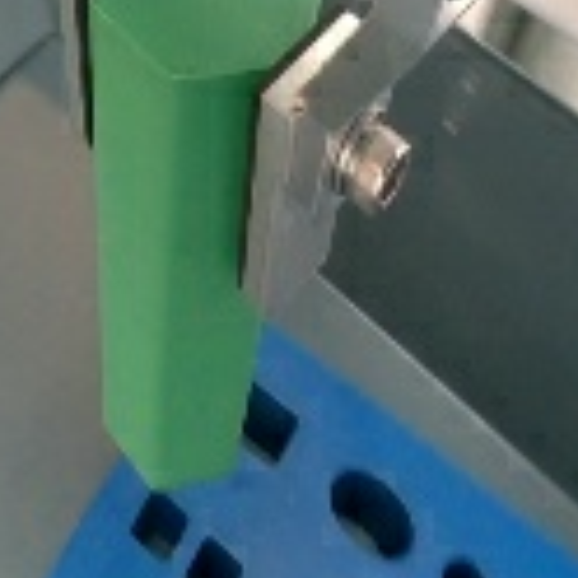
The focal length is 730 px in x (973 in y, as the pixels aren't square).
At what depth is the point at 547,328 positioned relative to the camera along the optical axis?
0.433 metres

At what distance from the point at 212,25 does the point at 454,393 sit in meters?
0.388

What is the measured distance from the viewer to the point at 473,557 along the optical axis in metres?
0.384

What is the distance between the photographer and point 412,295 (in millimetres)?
474

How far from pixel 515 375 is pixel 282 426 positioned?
14.2cm

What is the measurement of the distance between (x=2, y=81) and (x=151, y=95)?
0.470 m

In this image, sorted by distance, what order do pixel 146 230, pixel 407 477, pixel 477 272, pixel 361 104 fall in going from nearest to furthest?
pixel 361 104, pixel 146 230, pixel 407 477, pixel 477 272

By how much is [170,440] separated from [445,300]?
316 millimetres

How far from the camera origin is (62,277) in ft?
1.538

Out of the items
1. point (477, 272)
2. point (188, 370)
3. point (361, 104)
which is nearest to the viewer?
point (361, 104)

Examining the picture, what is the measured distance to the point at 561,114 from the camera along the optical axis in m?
0.391

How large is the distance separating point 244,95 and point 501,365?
369 mm

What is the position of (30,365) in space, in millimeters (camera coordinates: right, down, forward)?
(-162, 36, 437)

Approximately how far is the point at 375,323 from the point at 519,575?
6.06 inches

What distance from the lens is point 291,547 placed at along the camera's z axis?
0.368 metres

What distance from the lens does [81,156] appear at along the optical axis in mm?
514

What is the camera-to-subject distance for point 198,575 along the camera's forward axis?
38.9 cm

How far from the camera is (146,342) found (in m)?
0.151

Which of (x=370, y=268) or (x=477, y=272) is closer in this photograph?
(x=477, y=272)

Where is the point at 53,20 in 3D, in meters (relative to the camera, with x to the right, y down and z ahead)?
(-0.186, -0.160, 0.559)

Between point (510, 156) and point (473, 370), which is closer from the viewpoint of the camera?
point (510, 156)

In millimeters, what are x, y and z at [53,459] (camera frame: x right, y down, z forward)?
(-139, 76, 414)
